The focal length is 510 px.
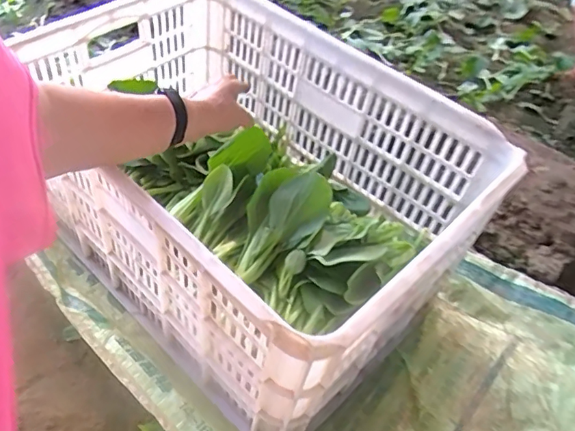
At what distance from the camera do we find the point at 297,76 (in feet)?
2.764

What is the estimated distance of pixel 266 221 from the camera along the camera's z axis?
0.683m

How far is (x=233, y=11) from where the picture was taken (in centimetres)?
88.5

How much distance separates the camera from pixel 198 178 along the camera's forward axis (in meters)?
0.770

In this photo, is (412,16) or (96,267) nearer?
(96,267)

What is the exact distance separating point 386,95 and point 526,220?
35.1cm

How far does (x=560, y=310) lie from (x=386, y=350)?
0.263 m

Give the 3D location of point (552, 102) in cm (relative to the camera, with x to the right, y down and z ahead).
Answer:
(62.6, -26.6, 132.0)

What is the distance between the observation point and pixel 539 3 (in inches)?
69.38

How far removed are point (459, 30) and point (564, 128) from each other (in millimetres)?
453

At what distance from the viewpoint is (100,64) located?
80.8cm

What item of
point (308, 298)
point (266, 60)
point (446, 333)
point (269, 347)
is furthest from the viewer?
point (266, 60)

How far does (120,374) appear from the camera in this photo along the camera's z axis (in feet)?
2.164

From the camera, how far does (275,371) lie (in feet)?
1.699

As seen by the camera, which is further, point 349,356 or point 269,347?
point 349,356

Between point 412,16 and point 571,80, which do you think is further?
point 412,16

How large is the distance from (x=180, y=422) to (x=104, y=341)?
0.154m

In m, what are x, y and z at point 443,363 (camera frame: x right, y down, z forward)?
(0.222, 0.213, 0.753)

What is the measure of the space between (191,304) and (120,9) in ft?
1.626

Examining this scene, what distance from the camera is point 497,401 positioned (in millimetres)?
688

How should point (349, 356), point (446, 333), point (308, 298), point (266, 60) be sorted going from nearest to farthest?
point (349, 356), point (308, 298), point (446, 333), point (266, 60)

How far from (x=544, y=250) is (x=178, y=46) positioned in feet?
2.321

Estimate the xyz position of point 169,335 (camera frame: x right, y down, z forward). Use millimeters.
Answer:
(-168, 171, 709)
